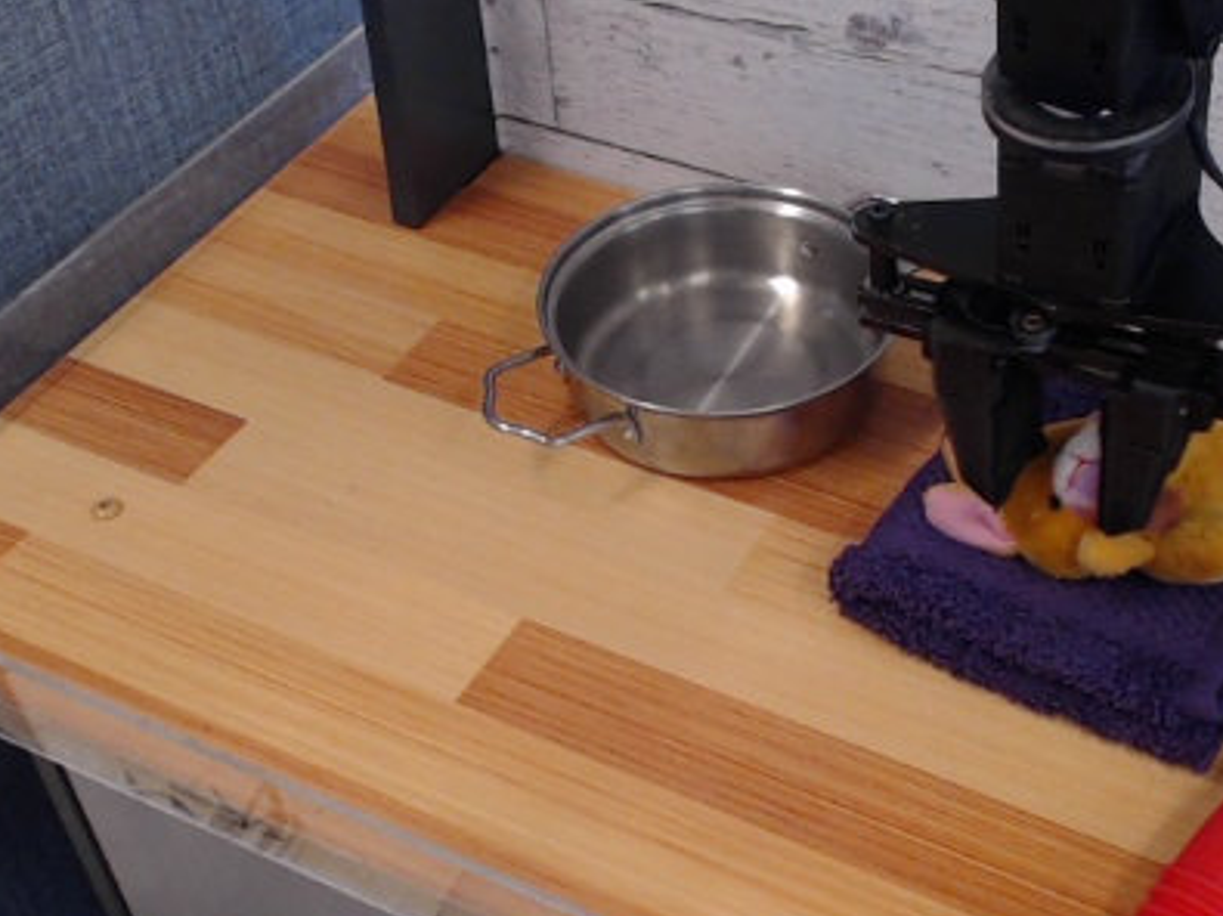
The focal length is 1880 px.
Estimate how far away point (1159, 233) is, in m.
0.384
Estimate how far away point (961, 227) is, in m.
0.404
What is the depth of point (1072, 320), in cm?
38.4
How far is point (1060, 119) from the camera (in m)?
0.351
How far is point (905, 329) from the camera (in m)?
0.422
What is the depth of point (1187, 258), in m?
0.390
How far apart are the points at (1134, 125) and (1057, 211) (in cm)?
2.7
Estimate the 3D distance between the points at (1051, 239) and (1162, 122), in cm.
3.6
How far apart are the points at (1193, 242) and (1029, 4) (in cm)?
7.6
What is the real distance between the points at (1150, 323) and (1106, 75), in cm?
5.8
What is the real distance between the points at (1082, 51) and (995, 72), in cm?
2.6
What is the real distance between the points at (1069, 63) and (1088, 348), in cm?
7.4
